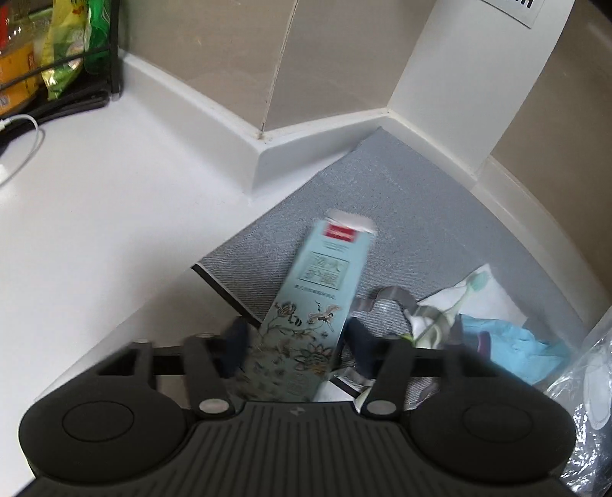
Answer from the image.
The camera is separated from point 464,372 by 75 mm.
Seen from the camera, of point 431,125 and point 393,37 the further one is point 431,125.
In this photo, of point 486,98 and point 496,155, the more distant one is point 496,155.
